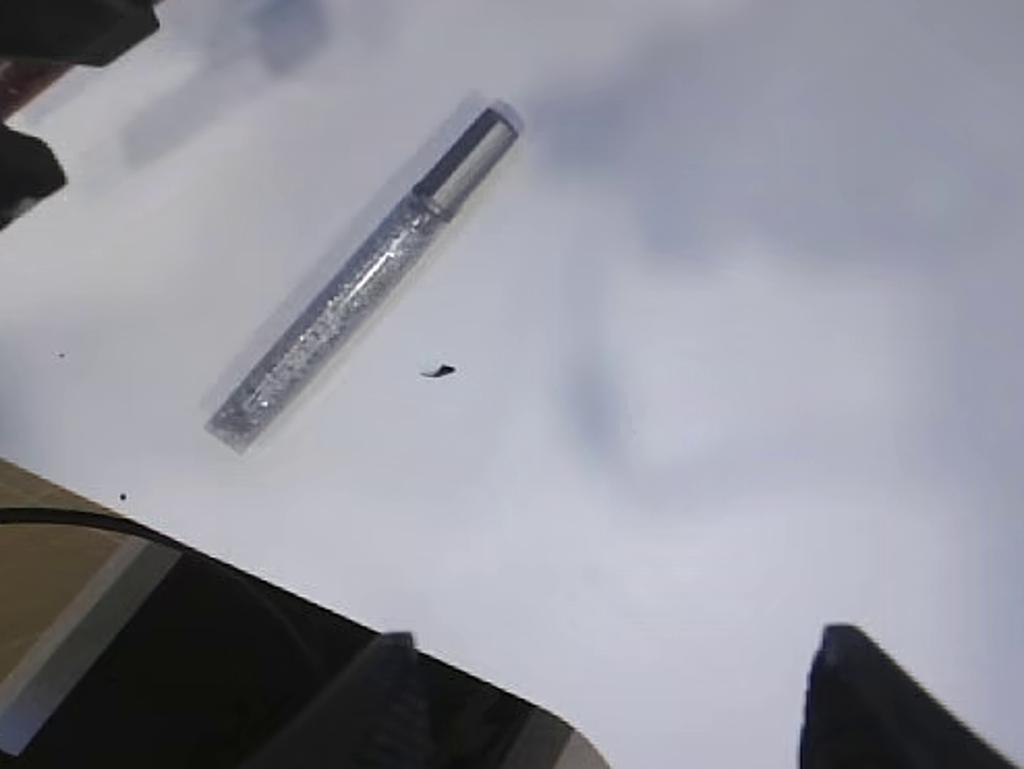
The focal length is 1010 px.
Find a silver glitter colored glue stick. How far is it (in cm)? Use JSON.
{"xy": [401, 239], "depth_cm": 29.3}
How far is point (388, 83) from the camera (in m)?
0.296
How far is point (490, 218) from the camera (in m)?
0.300
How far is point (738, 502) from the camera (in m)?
0.308
